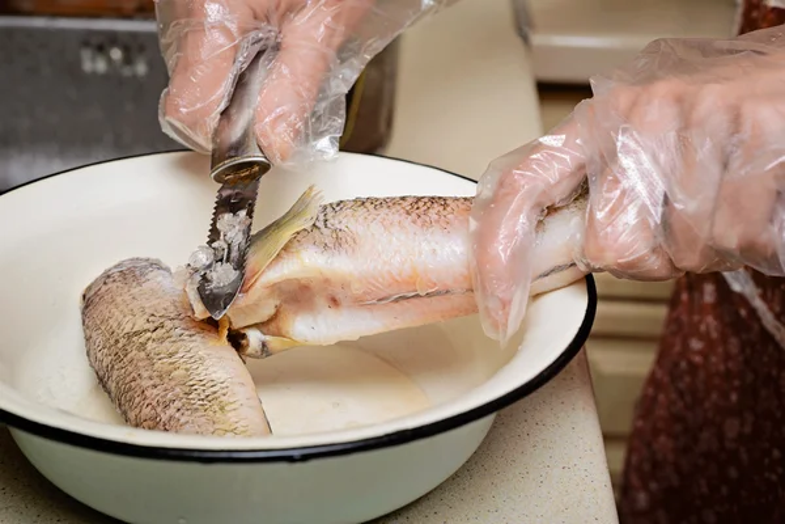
<question>Quick question, how long is the fish fin at x=281, y=232?</question>
<answer>6.1 cm</answer>
<question>How wide does the hand have to open to take the fish at x=374, y=270?</question>
<answer>6.8 cm</answer>
<question>How far apart, point to point, are the fish fin at x=281, y=232 and the knife handle at x=241, y=126?</question>
<answer>9.3 cm</answer>
<question>Please tell me the depth of the fish at x=374, y=270 as seen from the camera.</question>
<answer>72.7 cm</answer>
